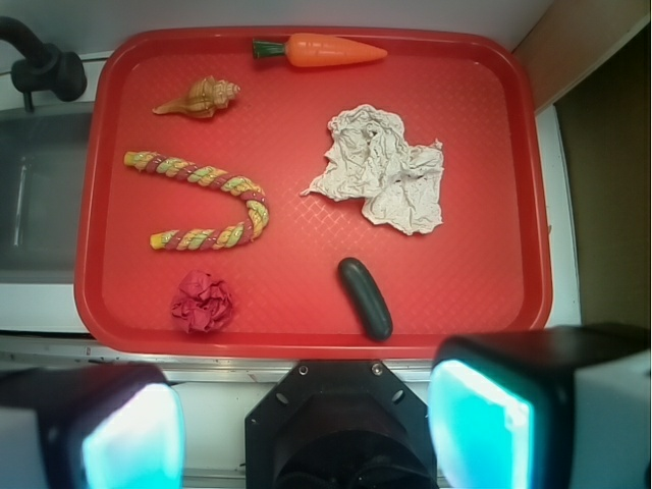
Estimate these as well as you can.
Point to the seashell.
(x=199, y=99)
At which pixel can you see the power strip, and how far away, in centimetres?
not in frame
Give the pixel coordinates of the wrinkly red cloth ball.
(x=203, y=303)
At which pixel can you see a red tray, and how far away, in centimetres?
(x=489, y=122), 30.5 cm
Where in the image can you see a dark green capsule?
(x=366, y=296)
